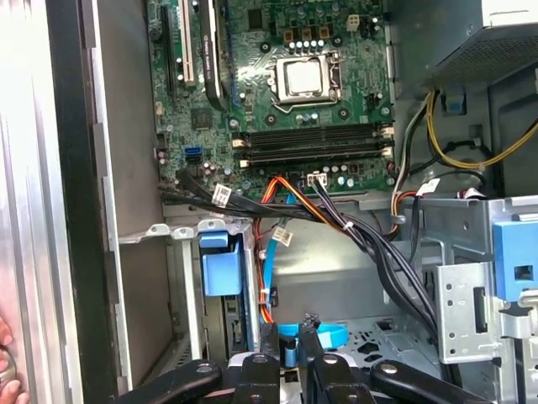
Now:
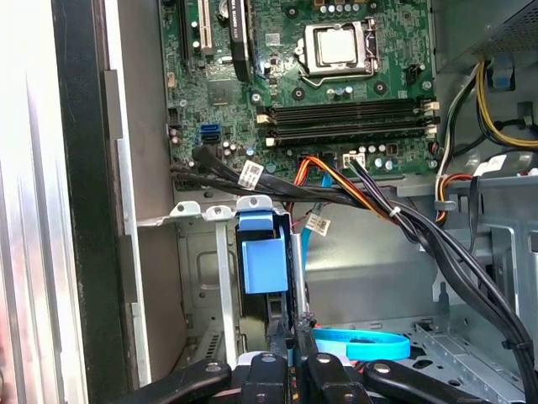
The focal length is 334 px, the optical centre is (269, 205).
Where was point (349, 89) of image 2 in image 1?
[314, 116]
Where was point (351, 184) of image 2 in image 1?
[310, 202]
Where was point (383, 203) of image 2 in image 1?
[337, 218]
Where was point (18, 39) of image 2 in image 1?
[28, 72]
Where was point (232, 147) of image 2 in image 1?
[212, 167]
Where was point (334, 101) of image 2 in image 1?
[302, 126]
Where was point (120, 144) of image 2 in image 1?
[105, 181]
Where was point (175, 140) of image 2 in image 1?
[162, 161]
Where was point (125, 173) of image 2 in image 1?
[110, 203]
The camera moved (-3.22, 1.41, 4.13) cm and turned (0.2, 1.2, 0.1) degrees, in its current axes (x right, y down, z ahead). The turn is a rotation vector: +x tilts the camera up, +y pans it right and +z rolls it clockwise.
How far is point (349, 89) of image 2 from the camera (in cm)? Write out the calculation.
In image 1: (314, 116)
Lens distortion: small
Corrected for the turn = (314, 116) rotated by (-0.2, -1.2, -0.1) degrees = (307, 117)
Parallax in x = 307 - 349 = -42 px
Pixels from centre = 307 - 269 = 38 px
Depth = (focal length · move right - pixels from centre · move ahead) / parallax = (334 · (-3.22) - 38 · 4.13) / (-42) = (-1075.48 - 156.94) / (-42) = -1232.42 / (-42) = 29.3 cm
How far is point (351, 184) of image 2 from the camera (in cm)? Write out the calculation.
In image 1: (310, 202)
Lens distortion: small
Corrected for the turn = (310, 202) rotated by (-0.2, -1.2, -0.1) degrees = (303, 203)
Parallax in x = 303 - 351 = -48 px
Pixels from centre = 303 - 269 = 34 px
Depth = (focal length · move right - pixels from centre · move ahead) / parallax = (334 · (-3.22) - 34 · 4.13) / (-48) = (-1075.48 - 140.42) / (-48) = -1215.9 / (-48) = 25.3 cm
